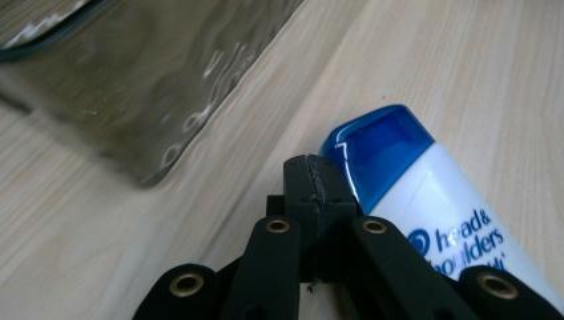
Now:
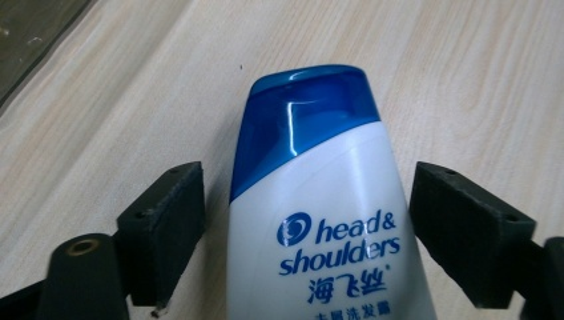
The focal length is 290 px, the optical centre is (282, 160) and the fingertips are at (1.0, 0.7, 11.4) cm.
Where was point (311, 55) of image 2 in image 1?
[436, 91]
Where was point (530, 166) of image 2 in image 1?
out of view
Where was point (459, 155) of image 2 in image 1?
out of view
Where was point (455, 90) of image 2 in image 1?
[557, 120]
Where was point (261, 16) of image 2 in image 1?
[392, 61]
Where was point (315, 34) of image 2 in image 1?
[435, 75]
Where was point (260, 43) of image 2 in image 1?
[394, 80]
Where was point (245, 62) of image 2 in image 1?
[386, 93]
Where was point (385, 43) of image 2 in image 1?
[491, 83]
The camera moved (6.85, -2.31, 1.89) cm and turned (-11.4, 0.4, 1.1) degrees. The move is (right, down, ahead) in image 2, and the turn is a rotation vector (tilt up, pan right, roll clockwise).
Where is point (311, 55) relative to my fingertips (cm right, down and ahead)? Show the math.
In image 1: (436, 91)
Lens distortion: small
Corrected for the turn = (436, 91) rotated by (11.4, -0.4, -1.1) degrees = (442, 23)
Shift in x = 442 − 311 = 131 px
Pixels from centre = 442 − 282 = 160 px
Depth = (focal length × move right − pixels from centre × move ahead) ÷ shift = (290 × 6.85 − 160 × 1.89) ÷ 131 = (1986.5 − 302.4) ÷ 131 = 1684.1 ÷ 131 = 12.9 cm
Right of the camera = (x − centre x) × depth ÷ focal length = (311 − 282) × 12.9 ÷ 290 = 1.3 cm
Down from the camera = (y − centre y) × depth ÷ focal length = (55 − 160) × 12.9 ÷ 290 = -4.7 cm
From the fingertips = (right, down, depth) − fingertips = (1.3, -4.7, 12.9) − (1.0, 0.7, 11.4) = (0.3, -5.4, 1.5) cm
Is that point where the fingertips would close? no
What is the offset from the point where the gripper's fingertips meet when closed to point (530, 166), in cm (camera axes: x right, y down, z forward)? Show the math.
In image 1: out of view, so can't triangulate
Depth ≈ 12.5 cm
Right of the camera = (x − centre x) × depth ÷ focal length = (530 − 282) × 12.5 ÷ 290 = 10.7 cm
Down from the camera = (y − centre y) × depth ÷ focal length = (166 − 160) × 12.5 ÷ 290 = 0.3 cm
From the fingertips = (right, down, depth) − fingertips = (10.7, 0.3, 12.5) − (1.0, 0.7, 11.4) = (9.7, -0.4, 1.1) cm
Is that point where the fingertips would close? no
